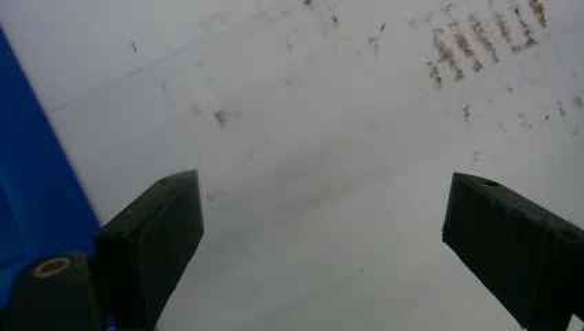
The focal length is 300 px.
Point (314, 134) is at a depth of 16.0 cm.
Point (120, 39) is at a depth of 15.6 cm.
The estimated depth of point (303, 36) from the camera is 15.8 cm.
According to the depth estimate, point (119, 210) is 15.8 cm from the camera.
